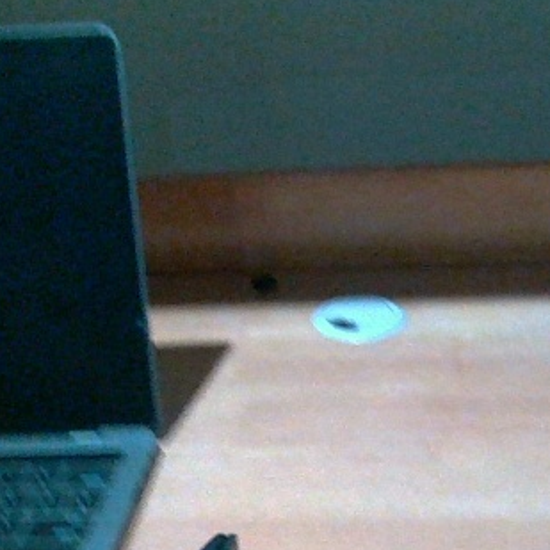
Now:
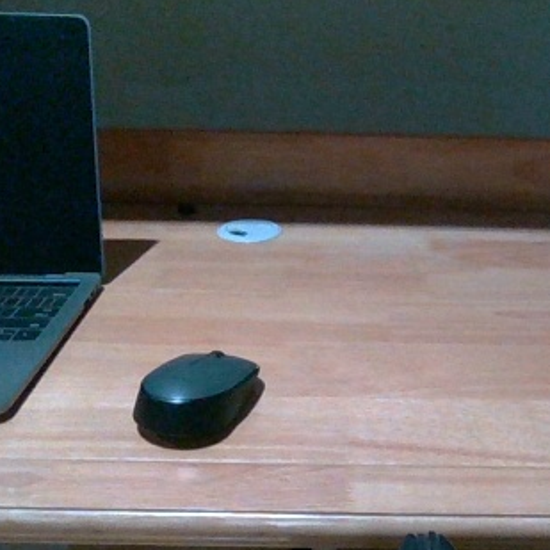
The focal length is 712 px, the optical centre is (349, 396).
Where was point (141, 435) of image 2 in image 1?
out of view
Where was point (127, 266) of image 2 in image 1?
[191, 398]
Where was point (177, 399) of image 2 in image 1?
out of view
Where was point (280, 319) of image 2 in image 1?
[452, 514]
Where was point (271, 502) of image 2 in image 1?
out of view
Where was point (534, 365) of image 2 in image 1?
out of view
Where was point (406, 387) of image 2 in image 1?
out of view
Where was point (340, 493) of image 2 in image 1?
out of view
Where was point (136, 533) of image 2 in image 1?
out of view
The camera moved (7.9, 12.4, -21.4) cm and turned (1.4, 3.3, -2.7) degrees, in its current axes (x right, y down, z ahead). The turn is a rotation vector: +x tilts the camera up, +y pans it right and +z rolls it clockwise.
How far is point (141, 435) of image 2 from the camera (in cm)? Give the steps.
Match in image 1: out of view, so can't triangulate
Depth ~ 41.7 cm
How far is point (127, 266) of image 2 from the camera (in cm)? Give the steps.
Match in image 1: (191, 398)
Lens distortion: small
Without the rotation = (191, 398) rotated by (-1.4, -3.3, 2.7) degrees = (147, 407)
Disparity in y = 407 - 266 = 141 px
Pixels from centre = 407 - 396 = 11 px
Depth = (focal length * move down - pixels from centre * move ahead) / disparity = (712 * 12.4 - 11 * (-21.4)) / 141 = (8828.8 - (-235.4)) / 141 = 9064.2 / 141 = 64.3 cm
